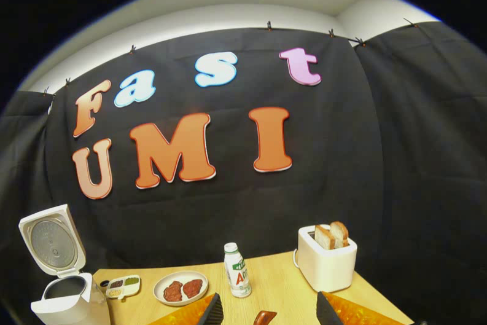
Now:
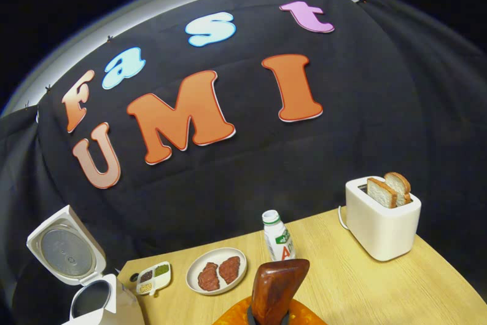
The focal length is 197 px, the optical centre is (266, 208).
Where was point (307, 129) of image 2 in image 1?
[276, 179]
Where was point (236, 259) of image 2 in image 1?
[199, 281]
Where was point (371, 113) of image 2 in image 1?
[336, 167]
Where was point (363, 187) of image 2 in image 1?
[312, 233]
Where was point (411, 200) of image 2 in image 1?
[348, 244]
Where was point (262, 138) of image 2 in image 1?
[237, 182]
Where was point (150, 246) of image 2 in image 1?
[122, 261]
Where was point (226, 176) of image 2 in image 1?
[201, 210]
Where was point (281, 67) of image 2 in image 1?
[264, 120]
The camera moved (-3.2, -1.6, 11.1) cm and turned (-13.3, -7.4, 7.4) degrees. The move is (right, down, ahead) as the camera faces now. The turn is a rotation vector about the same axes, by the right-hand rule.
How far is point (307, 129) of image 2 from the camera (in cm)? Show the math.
Same point in image 1: (276, 179)
Lens distortion: too large to triangulate
Estimated depth ≈ 62.5 cm
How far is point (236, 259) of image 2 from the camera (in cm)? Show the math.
Same point in image 1: (199, 281)
Lens distortion: too large to triangulate
Estimated depth ≈ 58.8 cm
